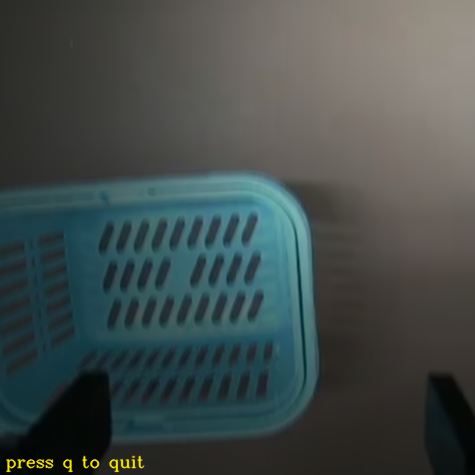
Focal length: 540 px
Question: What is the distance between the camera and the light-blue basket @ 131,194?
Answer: 47.0 centimeters.

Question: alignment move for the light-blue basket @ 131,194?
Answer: Left 14.4 centimeters and up 2.4 centimeters.

